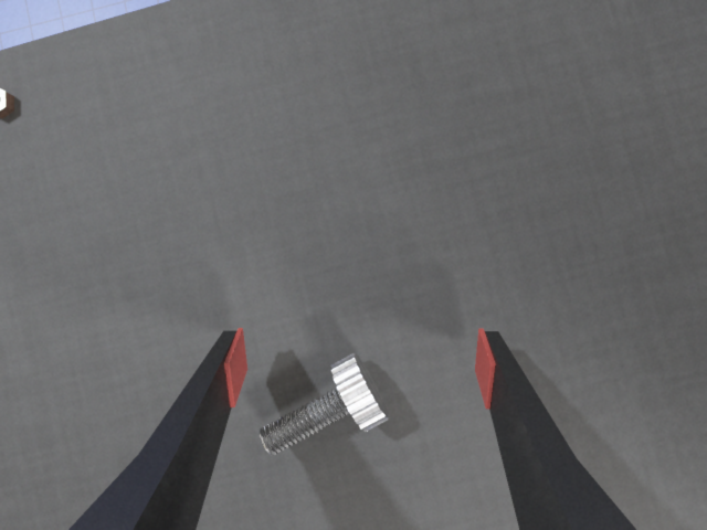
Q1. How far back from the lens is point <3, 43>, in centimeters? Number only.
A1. 21

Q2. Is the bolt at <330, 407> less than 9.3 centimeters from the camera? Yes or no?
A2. no

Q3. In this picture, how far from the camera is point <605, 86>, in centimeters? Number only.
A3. 19

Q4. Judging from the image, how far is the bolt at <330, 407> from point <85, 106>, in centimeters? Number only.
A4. 14

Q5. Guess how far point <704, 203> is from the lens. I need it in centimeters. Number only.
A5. 19

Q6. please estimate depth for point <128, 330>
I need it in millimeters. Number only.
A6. 199

